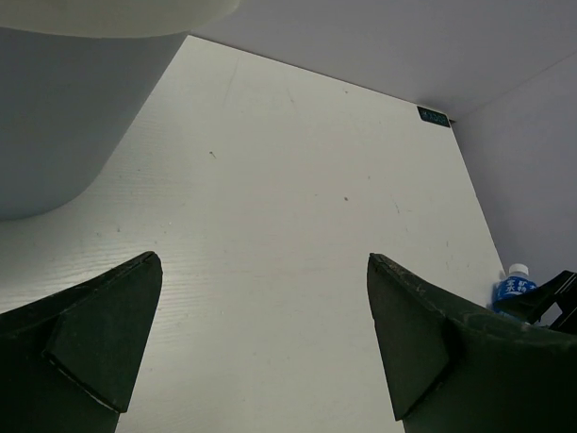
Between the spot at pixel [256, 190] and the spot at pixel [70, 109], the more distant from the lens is the spot at pixel [256, 190].
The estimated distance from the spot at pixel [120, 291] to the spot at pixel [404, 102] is 28.5 inches.
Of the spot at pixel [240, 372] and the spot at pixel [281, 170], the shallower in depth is the spot at pixel [240, 372].
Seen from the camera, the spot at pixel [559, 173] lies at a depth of 28.1 inches.
